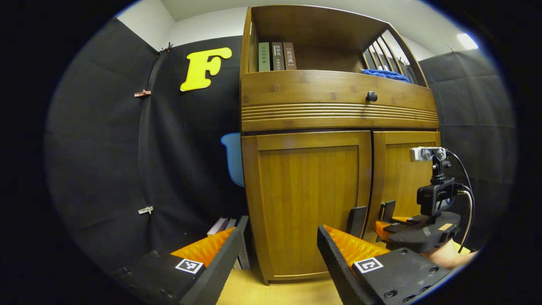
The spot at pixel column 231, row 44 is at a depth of 70.2 centimetres.
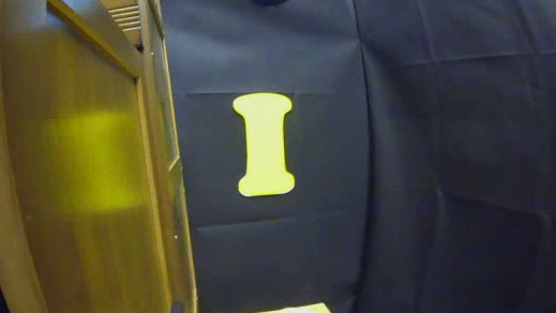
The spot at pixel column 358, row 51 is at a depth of 104.4 centimetres.
